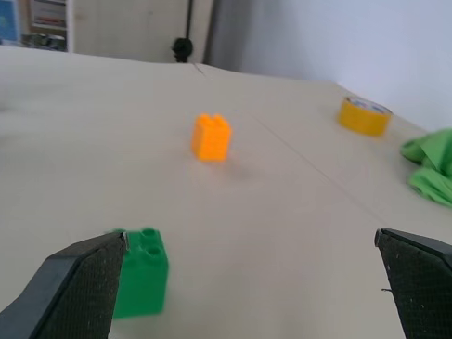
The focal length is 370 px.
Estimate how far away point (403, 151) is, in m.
0.584
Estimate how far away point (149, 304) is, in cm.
20.8
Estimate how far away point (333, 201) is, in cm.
38.4
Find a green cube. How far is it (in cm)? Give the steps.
Pixel: (144, 271)
Opposite edges: (137, 315), (151, 228)
Apparent size = √((151 - 137)² + (315 - 228)²) = 88 px
Actual size ≈ 5.0 cm
Depth = focal length × actual size / apparent size = 370 × 5.0 / 88 = 21.0 cm
